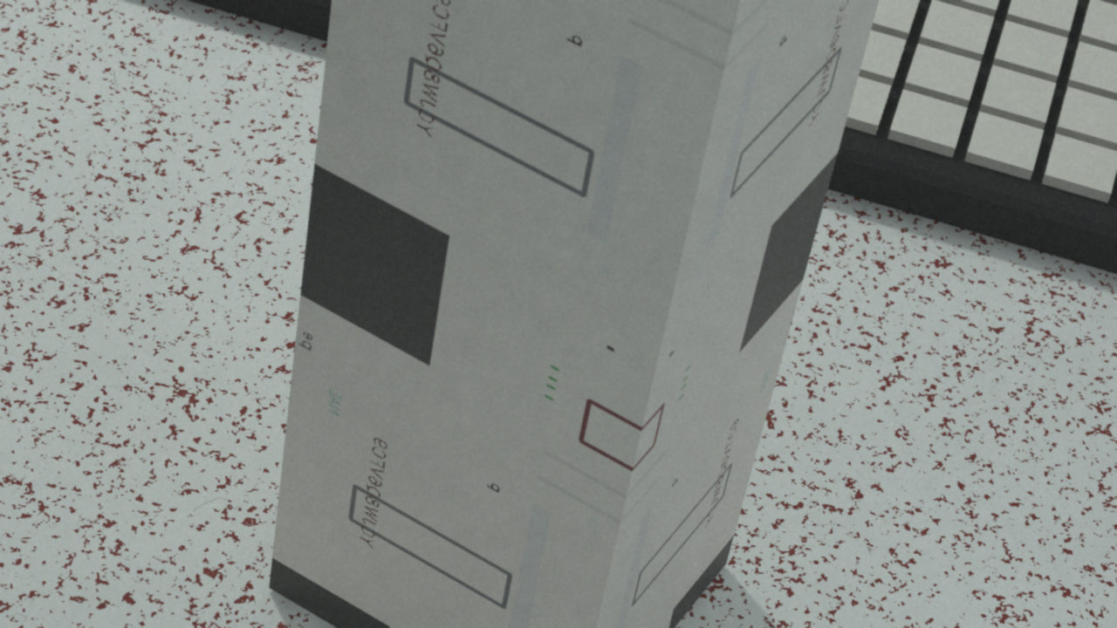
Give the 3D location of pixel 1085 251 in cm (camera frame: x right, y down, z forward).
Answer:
(12.4, -1.5, 70.4)

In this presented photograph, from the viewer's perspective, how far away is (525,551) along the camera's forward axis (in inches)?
21.74

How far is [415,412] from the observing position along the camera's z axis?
1.794ft

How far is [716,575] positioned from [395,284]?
12.6 cm

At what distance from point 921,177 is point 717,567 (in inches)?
5.15

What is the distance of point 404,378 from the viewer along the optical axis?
0.543 m

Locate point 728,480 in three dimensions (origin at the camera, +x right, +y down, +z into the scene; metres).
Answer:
(0.034, 0.033, 0.591)

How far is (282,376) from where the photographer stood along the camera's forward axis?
647 millimetres

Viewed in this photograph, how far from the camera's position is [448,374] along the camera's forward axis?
53.6 cm

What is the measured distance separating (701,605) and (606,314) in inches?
5.10

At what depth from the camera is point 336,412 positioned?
559 mm

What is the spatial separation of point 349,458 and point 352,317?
0.036 meters

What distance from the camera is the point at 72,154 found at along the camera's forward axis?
688 mm

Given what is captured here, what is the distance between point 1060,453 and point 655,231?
0.673 feet

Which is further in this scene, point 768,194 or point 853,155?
point 853,155

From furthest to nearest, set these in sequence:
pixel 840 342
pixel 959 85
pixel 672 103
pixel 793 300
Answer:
1. pixel 959 85
2. pixel 840 342
3. pixel 793 300
4. pixel 672 103

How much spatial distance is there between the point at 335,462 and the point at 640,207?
0.110 metres

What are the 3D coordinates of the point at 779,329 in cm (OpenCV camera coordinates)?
(4.2, 0.3, 56.9)

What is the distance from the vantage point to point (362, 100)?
50.7 cm

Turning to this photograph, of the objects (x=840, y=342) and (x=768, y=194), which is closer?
(x=768, y=194)

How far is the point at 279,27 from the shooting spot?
0.730 metres

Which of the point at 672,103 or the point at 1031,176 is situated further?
the point at 1031,176

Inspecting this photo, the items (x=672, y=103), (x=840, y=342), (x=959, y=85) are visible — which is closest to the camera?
(x=672, y=103)
